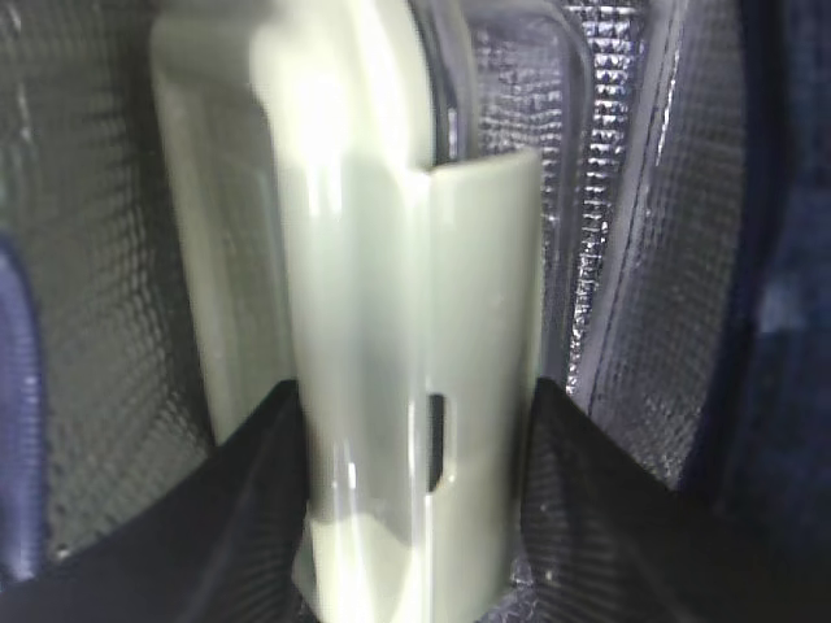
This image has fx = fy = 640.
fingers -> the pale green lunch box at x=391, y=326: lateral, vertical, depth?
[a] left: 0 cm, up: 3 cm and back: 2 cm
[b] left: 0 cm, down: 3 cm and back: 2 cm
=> a
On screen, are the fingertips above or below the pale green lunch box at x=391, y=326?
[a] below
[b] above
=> a
